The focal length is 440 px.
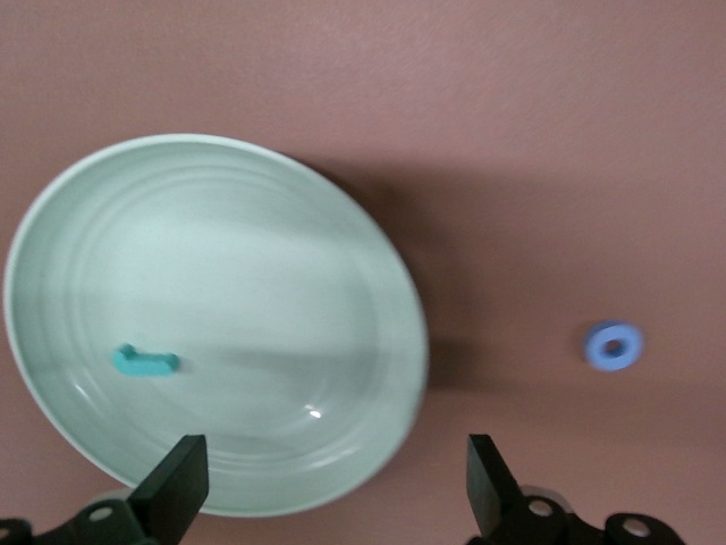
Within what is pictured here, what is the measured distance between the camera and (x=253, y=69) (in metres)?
0.19

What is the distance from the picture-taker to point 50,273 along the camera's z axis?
0.21m

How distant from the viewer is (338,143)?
0.20 metres

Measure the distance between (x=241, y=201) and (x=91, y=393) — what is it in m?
0.13

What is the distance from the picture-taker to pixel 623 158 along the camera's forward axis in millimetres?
191

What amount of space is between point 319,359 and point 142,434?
0.356ft

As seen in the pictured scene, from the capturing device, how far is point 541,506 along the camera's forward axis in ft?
0.34

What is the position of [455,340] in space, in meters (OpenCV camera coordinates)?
(0.045, 0.032, 0.224)

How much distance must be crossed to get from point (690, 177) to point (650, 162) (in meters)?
0.02

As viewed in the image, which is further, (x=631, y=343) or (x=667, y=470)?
(x=667, y=470)

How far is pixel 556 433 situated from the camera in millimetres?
239

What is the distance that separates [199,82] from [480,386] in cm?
19.9

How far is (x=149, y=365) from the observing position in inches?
9.00

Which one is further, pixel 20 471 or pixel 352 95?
pixel 20 471

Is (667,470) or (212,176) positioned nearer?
(212,176)

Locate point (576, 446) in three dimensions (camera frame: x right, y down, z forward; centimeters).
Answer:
(11.6, 9.3, 24.1)

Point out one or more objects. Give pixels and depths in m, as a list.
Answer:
- green plate (340, 261): 0.209 m

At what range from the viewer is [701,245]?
0.20 m
